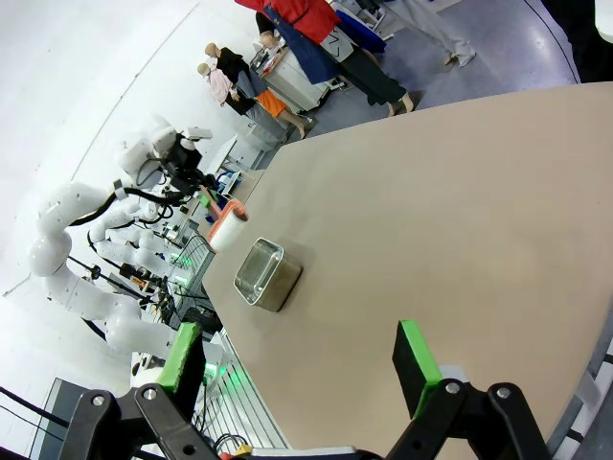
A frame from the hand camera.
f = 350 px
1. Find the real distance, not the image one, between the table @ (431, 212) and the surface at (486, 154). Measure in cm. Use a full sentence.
The real-world distance between the table @ (431, 212) and the surface at (486, 154) is approximately 11 cm.
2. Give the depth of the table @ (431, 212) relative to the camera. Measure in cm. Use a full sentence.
Along the camera's viewing axis, the table @ (431, 212) is 46 cm out.
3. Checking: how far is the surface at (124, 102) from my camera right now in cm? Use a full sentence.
From the lens, the surface at (124, 102) is about 386 cm away.
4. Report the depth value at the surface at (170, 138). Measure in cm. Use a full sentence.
The surface at (170, 138) has a depth from the camera of 78 cm.
